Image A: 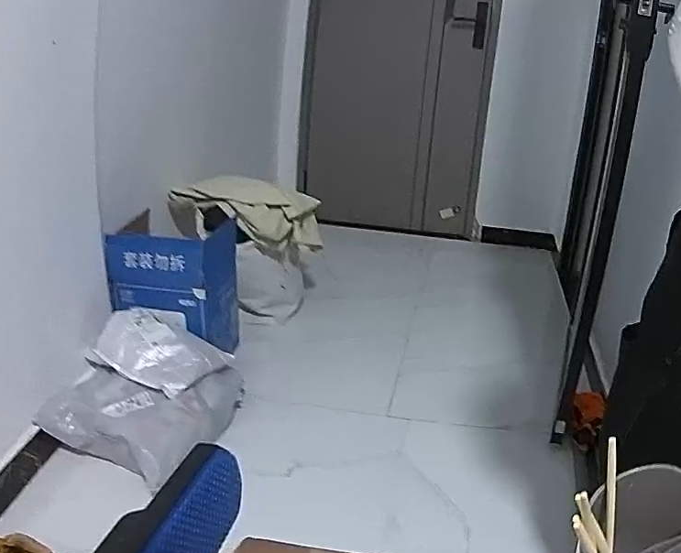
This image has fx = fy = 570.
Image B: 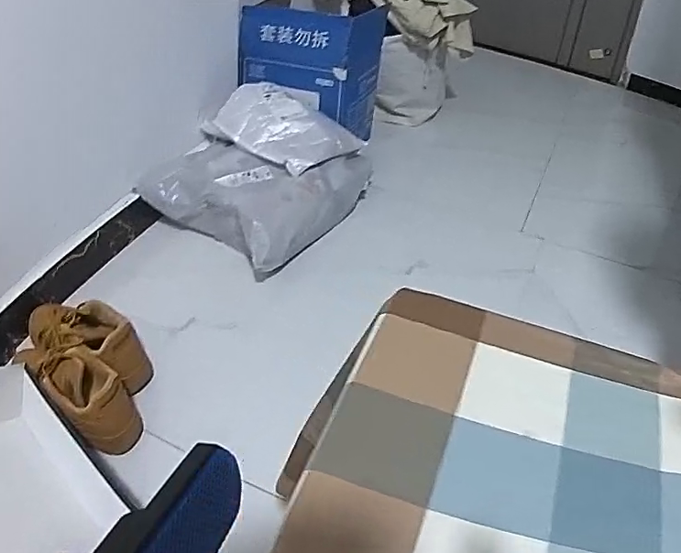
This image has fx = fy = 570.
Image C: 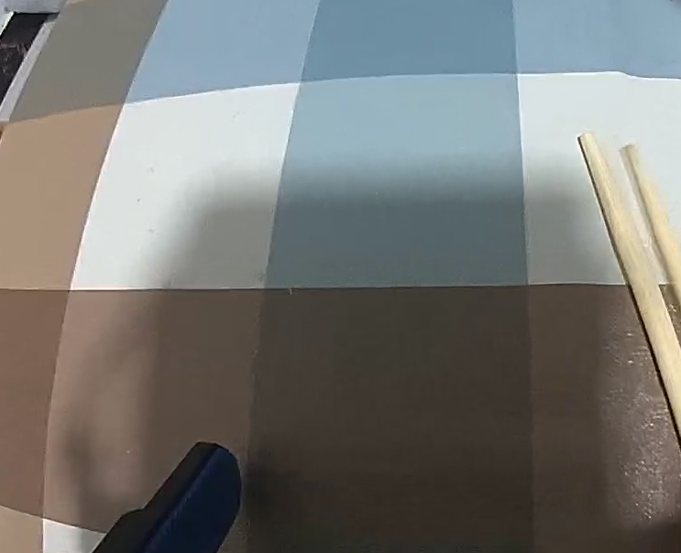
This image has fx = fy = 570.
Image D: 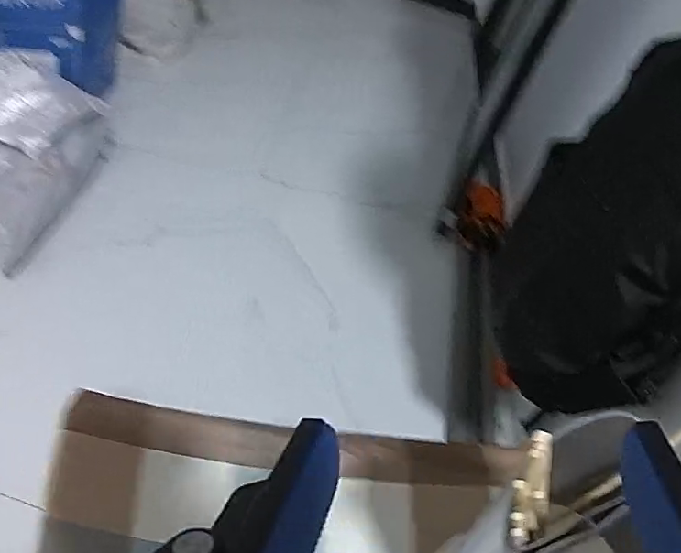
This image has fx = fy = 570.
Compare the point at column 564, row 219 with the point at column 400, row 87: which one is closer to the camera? point at column 564, row 219
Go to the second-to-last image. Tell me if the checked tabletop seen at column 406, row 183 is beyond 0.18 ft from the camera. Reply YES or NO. YES
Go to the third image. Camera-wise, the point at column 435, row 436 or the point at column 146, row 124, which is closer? point at column 435, row 436
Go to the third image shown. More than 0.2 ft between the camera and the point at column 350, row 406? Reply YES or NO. YES
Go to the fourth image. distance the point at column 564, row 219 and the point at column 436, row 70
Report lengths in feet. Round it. 4
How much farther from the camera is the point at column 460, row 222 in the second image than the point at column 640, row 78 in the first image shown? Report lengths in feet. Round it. 1
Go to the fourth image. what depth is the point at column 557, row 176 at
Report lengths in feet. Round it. 2
